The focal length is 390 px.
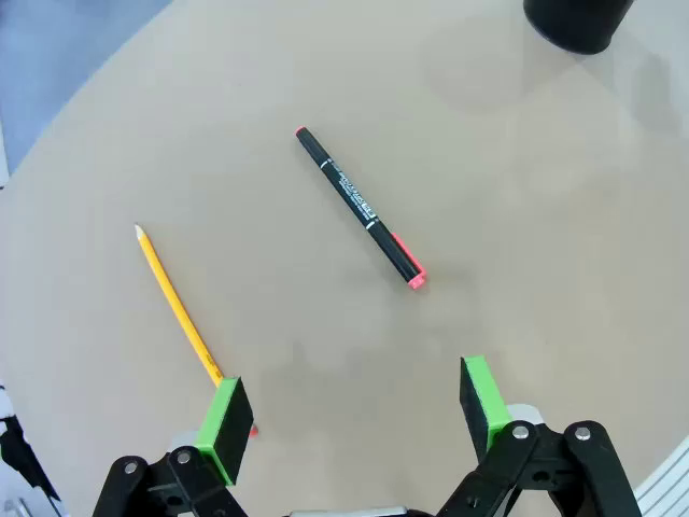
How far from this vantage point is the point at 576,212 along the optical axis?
0.761 ft

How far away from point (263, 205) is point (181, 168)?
0.081 metres

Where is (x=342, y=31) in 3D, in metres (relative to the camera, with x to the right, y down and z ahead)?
(-0.002, -0.188, 0.273)

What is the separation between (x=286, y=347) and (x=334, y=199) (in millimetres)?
104

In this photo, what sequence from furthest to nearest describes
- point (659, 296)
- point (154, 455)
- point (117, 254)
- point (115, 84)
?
point (115, 84) > point (117, 254) > point (154, 455) > point (659, 296)

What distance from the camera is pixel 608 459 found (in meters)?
0.075

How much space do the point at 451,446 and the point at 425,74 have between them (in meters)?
0.260

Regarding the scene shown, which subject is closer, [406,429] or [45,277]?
[406,429]

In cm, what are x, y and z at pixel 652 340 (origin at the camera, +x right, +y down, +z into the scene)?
(21.9, 5.2, 21.3)

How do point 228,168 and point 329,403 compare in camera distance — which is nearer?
point 329,403

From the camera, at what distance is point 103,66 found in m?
0.317

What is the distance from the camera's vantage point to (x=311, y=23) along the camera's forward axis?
0.279m

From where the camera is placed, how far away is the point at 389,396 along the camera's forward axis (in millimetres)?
241

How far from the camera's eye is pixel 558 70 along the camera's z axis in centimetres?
24.2

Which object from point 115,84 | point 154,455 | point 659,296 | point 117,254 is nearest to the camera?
point 659,296

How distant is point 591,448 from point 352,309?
18.2 cm

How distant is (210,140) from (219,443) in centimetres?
24.2

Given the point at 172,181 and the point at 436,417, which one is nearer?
the point at 436,417

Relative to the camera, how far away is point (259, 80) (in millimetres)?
280

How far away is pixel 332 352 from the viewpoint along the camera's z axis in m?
0.250

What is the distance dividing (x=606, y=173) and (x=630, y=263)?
0.066 metres

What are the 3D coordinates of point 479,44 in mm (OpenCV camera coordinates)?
(103, -171, 254)

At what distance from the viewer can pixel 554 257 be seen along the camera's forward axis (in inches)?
9.14
